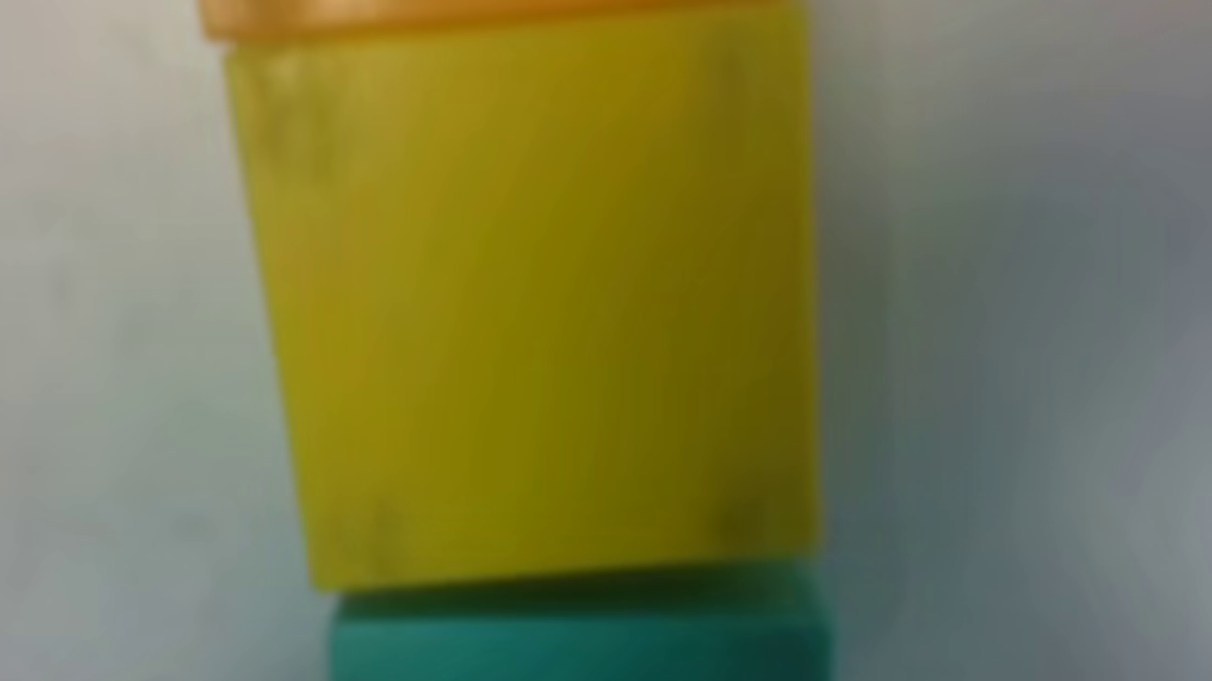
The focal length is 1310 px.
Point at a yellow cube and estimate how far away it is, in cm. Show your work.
Pixel: (538, 227)
Opposite edges: (514, 28), (556, 570)
Size in the image = sqrt((556 - 514)^2 + (570 - 28)^2) = 544 px
True size ≈ 4.2 cm
Depth = focal length * true size / size in the image = 1310 * 4.2 / 544 = 10.1 cm
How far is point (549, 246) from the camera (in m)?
0.102
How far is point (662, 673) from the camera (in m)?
0.114
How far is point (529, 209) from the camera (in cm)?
10.1
